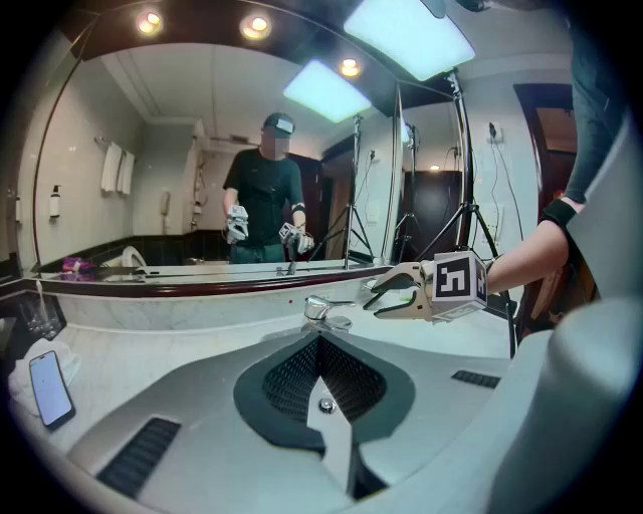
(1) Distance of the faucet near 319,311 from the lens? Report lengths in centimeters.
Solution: Roughly 34.6 cm
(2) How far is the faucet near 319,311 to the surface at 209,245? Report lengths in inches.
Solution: Roughly 78.9 in
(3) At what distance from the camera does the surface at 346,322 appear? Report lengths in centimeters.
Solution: Roughly 44.4 cm
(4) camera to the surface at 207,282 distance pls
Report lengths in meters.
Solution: Roughly 0.315 m
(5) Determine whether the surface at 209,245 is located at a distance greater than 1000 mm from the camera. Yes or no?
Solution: Yes
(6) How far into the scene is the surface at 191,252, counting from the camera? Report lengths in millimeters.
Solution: Roughly 1500 mm
